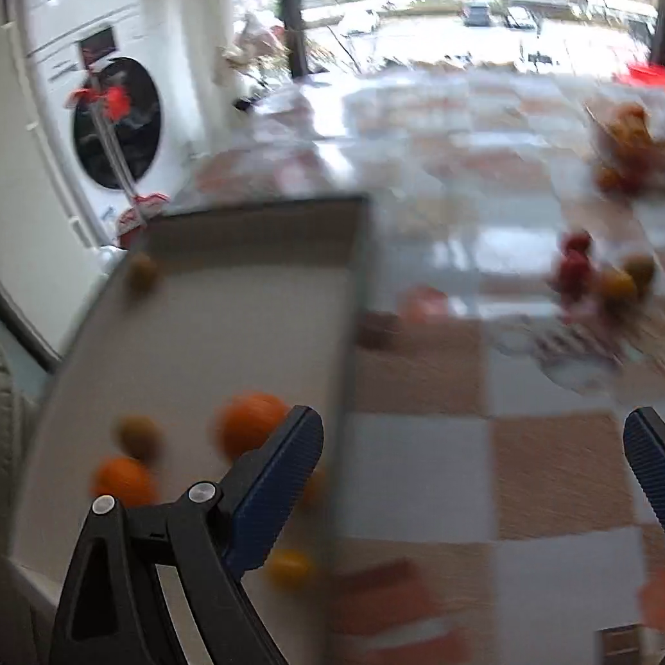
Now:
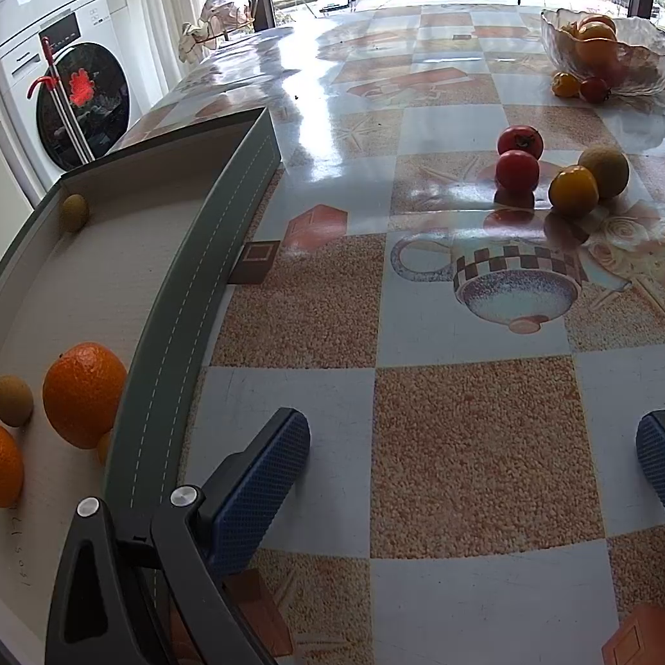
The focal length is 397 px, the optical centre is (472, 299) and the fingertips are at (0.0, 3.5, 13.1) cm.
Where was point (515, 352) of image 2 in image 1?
[578, 406]
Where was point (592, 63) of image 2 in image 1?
[629, 159]
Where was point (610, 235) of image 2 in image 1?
[640, 321]
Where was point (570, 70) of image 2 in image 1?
[612, 166]
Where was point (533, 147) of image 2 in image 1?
[587, 250]
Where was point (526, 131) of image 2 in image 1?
[581, 235]
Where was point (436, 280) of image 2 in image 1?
[522, 355]
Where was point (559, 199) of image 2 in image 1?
[607, 296]
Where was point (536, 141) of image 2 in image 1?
[591, 245]
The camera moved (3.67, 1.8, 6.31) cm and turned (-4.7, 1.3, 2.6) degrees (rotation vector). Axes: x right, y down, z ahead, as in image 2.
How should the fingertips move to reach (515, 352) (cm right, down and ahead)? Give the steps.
Match in image 1: (578, 406)
Lens distortion: too large to triangulate
Depth by eye ≈ 13.2 cm
Right of the camera = (x − centre x) × depth ÷ focal length = (515 − 472) × 13.2 ÷ 397 = 1.4 cm
Down from the camera = (y − centre y) × depth ÷ focal length = (352 − 299) × 13.2 ÷ 397 = 1.8 cm
Offset = (right, down, depth) − fingertips = (1.4, 1.8, 13.2) − (0.0, 3.5, 13.1) = (1.4, -1.7, 0.1) cm
Would closing now pinch that exact spot? maybe
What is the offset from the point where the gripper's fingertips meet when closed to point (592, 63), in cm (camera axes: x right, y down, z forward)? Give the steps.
Match in image 1: (629, 159)
Lens distortion: too large to triangulate
Depth by eye ≈ 24.5 cm
Right of the camera ≈ 8.8 cm
Down from the camera ≈ -17.4 cm
Offset = (right, down, depth) − fingertips = (8.8, -17.4, 24.5) − (0.0, 3.5, 13.1) = (8.8, -20.9, 11.4) cm
Would closing now pinch that exact spot? no
